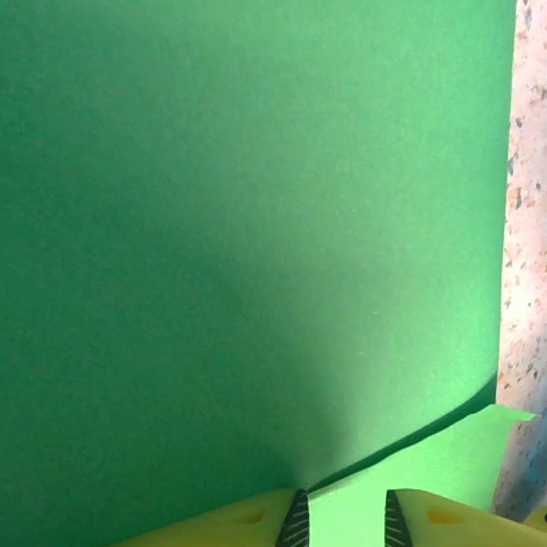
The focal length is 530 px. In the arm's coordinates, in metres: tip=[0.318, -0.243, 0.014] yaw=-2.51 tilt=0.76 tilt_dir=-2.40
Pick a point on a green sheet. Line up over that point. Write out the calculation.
Green sheet: pixel (206, 222)
Spot straight below the gripper: (323, 498)
Offset right in the picture ~ -0.018 m
Offset up in the picture ~ 0.054 m
Picture right, in the arm's axes = (cos(yaw), sin(yaw)) = (cos(-2.51), sin(-2.51)) = (-0.807, -0.590)
Picture up, in the arm's axes = (-sin(yaw), cos(yaw)) = (0.590, -0.807)
Move = offset right * picture right + offset up * picture up = -0.018 * (-0.807, -0.590) + 0.054 * (0.590, -0.807) = (0.046, -0.033) m
Goal = tip + move = (0.318, -0.243) + (0.046, -0.033) = (0.364, -0.276) m
Length of the move = sqrt(0.046**2 + (-0.033)**2) = 0.057 m
Lined up already (within 0.02 m)? 0.057 >= 0.02, so no
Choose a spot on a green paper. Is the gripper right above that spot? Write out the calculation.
Green paper: pixel (453, 464)
Spot straight below the gripper: (323, 498)
Offset right in the picture ~ 0.043 m
Offset up in the picture ~ -0.015 m (measured in the arm's xy plane; from this camera angle, the point appears above the landing spot)
Picture right, in the arm's axes = (cos(yaw), sin(yaw)) = (cos(-2.51), sin(-2.51)) = (-0.807, -0.590)
Picture up, in the arm's axes = (-sin(yaw), cos(yaw)) = (0.590, -0.807)
Move = offset right * picture right + offset up * picture up = 0.043 * (-0.807, -0.590) + (-0.015) * (0.590, -0.807) = (-0.044, -0.013) m
Goal = tip + move = (0.318, -0.243) + (-0.044, -0.013) = (0.274, -0.256) m
Length of the move = sqrt((-0.044)**2 + (-0.013)**2) = 0.046 m
Lined up (within 0.02 m)? 0.046 >= 0.02, so no
